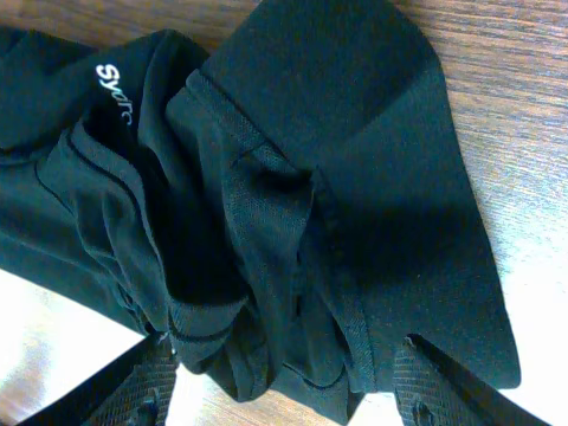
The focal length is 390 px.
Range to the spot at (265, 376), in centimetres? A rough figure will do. 20 centimetres
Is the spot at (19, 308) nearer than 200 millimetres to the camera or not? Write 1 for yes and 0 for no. 0
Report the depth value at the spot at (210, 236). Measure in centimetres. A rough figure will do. 18 centimetres
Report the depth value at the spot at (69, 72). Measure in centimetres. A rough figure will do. 20 centimetres
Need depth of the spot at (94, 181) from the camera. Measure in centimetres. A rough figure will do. 21 centimetres
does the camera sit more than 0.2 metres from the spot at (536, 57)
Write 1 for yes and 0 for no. 0
